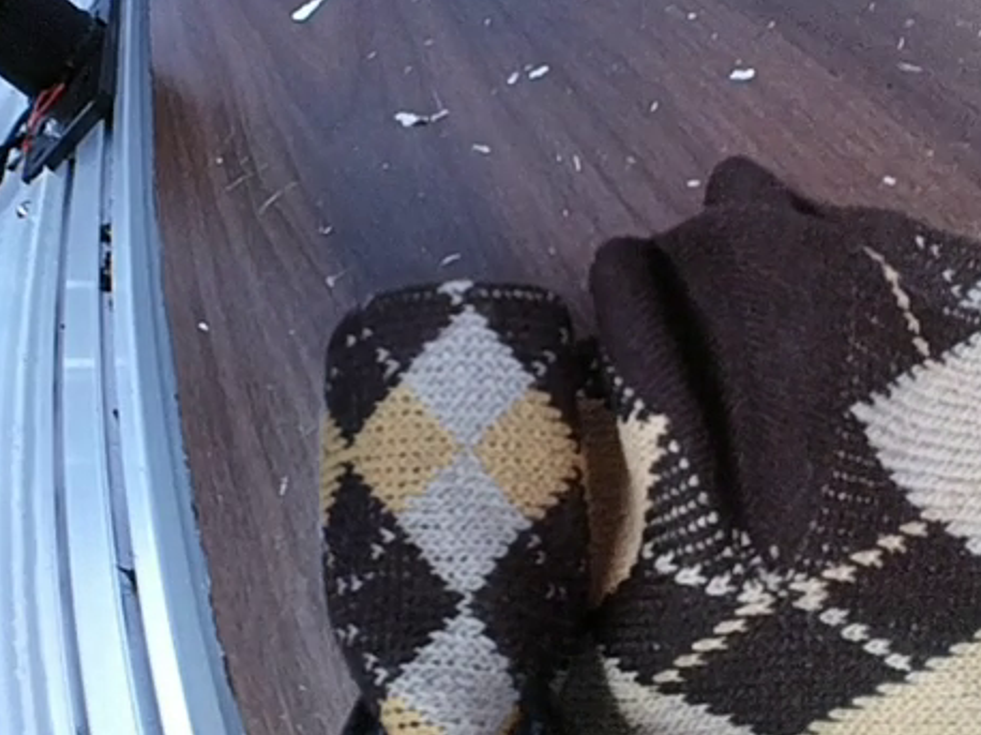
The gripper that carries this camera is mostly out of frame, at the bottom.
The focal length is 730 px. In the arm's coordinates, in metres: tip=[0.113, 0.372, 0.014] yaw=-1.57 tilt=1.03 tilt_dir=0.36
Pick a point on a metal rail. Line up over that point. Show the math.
Metal rail: at (76, 526)
Where the gripper would land: (503, 716)
Error right in the picture ≈ -0.135 m
Error up in the picture ≈ 0.046 m
Picture right, in the arm's axes = (cos(yaw), sin(yaw)) = (cos(-1.57), sin(-1.57)) = (0.001, -1.000)
Picture up, in the arm's axes = (-sin(yaw), cos(yaw)) = (1.000, 0.001)
Move = error right × picture right + error up × picture up = -0.135 × (0.001, -1.000) + 0.046 × (1.000, 0.001) = (0.046, 0.135) m
Goal = tip + move = (0.113, 0.372) + (0.046, 0.135) = (0.159, 0.507) m
Length of the move = √(0.046² + 0.135²) = 0.143 m
Lined up before moving (within 0.02 m)? 0.143 ≥ 0.02, so no
